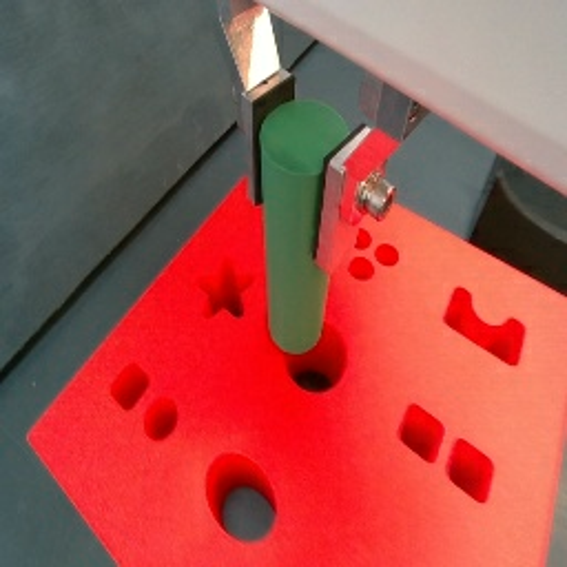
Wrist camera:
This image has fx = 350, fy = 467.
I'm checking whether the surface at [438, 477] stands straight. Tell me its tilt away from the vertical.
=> around 89°
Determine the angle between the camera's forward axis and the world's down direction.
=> around 37°
